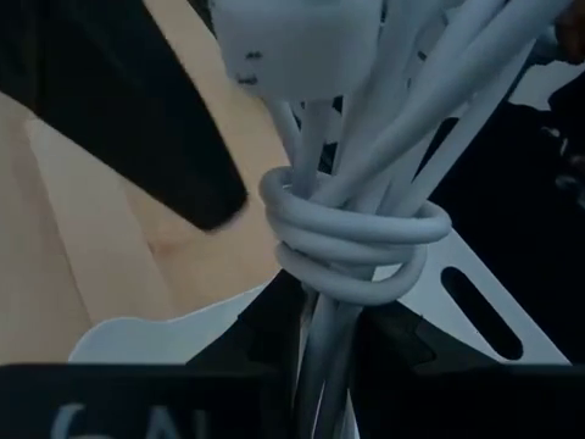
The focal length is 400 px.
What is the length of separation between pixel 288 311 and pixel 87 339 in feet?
0.400

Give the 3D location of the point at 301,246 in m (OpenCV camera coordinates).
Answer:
(0.002, 0.005, 0.073)

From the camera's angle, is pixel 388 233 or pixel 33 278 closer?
pixel 388 233

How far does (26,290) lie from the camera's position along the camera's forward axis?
0.748ft

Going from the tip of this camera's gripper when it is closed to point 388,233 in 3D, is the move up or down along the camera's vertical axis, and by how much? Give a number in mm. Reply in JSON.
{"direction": "up", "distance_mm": 18}

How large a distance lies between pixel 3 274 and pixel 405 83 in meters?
0.256

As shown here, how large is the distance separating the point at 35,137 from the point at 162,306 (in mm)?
170

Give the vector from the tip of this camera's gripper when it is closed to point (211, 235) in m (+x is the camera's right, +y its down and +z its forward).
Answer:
(-0.067, -0.008, 0.176)

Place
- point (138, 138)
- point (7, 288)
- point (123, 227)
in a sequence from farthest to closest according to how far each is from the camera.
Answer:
point (123, 227) → point (7, 288) → point (138, 138)

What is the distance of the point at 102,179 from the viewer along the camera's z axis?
288 mm

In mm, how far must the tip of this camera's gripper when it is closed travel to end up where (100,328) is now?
111

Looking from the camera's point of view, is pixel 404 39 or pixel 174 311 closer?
pixel 404 39

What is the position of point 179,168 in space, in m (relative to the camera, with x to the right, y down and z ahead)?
(-0.019, -0.008, 0.066)

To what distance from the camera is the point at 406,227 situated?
0.234 feet

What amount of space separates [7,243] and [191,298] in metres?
0.119

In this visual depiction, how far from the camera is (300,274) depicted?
7.7 centimetres

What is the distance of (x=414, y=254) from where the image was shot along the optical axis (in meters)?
0.079

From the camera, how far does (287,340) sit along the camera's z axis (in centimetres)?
6.8

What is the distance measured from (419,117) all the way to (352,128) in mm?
13

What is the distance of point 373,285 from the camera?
77 mm

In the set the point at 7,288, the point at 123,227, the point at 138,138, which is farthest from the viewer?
the point at 123,227

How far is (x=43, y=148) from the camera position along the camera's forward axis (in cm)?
29.0

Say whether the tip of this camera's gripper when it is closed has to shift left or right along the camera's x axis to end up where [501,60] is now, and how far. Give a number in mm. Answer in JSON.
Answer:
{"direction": "right", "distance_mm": 23}

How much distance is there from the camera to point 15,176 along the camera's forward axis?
270 mm

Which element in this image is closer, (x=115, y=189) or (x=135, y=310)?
(x=135, y=310)

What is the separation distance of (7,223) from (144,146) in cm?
24.4

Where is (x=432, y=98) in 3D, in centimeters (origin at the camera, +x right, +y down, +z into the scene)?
(2.2, -1.9, 6.3)
